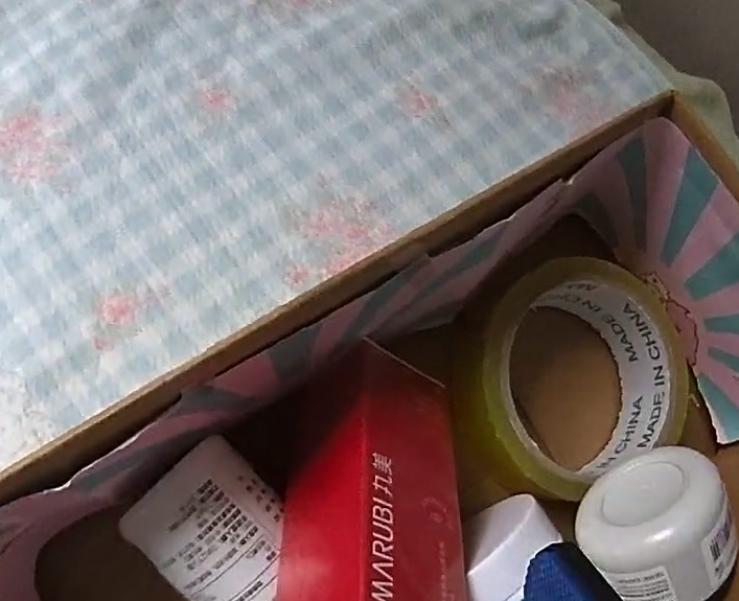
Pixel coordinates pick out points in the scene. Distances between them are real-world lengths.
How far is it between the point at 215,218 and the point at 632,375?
0.197 metres

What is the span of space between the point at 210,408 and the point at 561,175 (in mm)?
134

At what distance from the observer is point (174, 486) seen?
0.189 metres

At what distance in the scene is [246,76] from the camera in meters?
0.296

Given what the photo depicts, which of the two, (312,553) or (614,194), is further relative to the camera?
(614,194)

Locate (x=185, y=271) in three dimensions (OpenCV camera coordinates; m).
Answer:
(-0.076, -0.013, 0.261)

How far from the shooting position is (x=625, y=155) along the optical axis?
0.252 metres

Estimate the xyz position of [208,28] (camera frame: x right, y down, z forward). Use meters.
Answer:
(-0.077, -0.141, 0.303)

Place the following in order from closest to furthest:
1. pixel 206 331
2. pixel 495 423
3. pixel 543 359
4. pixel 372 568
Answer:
pixel 372 568, pixel 495 423, pixel 206 331, pixel 543 359

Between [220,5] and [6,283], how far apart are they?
181 millimetres

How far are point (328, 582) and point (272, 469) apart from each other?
0.075 m

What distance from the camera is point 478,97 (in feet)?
1.047

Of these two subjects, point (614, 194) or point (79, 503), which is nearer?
point (79, 503)

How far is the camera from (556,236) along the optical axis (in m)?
0.293

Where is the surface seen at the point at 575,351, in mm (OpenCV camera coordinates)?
(94, 21, 283)

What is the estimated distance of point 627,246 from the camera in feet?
0.929

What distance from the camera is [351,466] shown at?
7.29 inches

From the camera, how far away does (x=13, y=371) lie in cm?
23.2

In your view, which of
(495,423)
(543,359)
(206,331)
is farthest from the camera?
(543,359)

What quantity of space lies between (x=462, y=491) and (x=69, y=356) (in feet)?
0.546

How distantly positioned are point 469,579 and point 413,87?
0.232 m

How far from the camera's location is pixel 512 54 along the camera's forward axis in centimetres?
33.5
